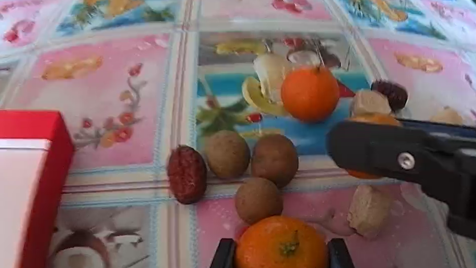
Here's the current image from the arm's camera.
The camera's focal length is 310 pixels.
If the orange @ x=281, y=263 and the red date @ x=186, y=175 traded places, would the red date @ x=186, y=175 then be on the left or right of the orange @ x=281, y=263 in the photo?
right
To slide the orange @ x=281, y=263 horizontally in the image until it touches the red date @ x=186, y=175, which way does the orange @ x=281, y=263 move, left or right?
left
